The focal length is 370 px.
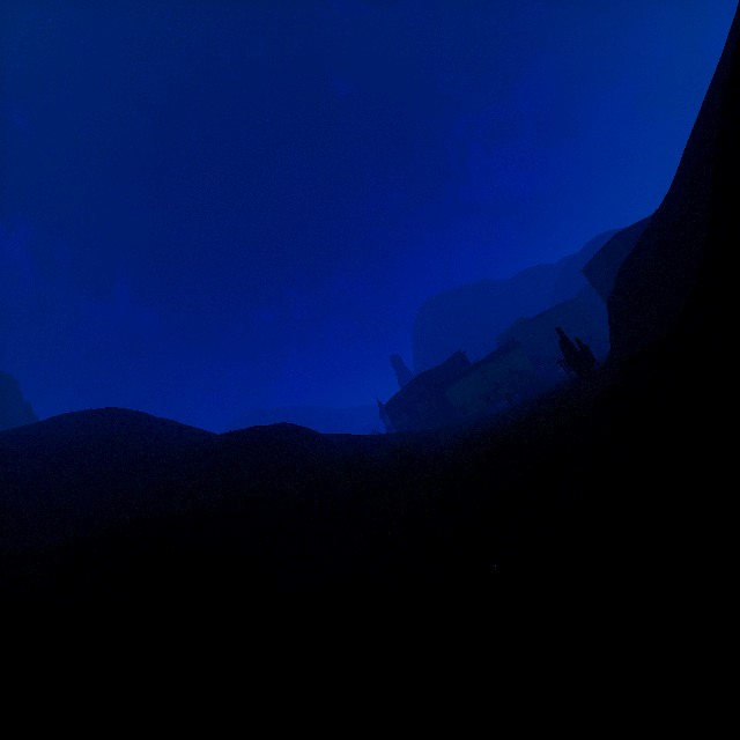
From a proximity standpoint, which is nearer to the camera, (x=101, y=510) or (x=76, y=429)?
(x=101, y=510)

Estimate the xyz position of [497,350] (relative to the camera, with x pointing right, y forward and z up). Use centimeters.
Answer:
(2173, 6294, 325)

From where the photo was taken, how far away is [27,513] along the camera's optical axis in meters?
20.2

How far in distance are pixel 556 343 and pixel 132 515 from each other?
2709 inches

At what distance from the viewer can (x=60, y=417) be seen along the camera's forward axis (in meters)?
41.4

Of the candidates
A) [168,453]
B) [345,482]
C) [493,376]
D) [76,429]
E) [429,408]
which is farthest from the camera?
[429,408]

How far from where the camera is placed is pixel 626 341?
2022cm

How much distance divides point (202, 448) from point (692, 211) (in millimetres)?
33888

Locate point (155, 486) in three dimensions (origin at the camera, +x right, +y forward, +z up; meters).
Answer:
(-13.78, 23.77, -7.46)

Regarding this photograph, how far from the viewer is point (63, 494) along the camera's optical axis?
2269 centimetres

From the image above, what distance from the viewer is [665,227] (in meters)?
18.8

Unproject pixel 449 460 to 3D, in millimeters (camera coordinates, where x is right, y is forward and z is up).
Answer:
(4816, 22500, -5520)

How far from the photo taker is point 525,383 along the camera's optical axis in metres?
56.3

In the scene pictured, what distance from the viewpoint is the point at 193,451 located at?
2947 centimetres

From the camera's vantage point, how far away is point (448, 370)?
6688cm

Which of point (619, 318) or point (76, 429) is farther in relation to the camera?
point (76, 429)

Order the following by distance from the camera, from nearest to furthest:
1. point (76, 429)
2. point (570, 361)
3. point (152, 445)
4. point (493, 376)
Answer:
point (570, 361), point (152, 445), point (76, 429), point (493, 376)

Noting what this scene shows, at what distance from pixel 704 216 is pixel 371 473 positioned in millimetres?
18817

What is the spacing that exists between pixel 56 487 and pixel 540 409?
1255 inches

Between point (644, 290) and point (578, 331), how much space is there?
55.3 m

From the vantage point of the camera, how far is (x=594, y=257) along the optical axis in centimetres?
4522

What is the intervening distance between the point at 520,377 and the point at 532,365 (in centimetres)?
369

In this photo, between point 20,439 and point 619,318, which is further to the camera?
point 20,439
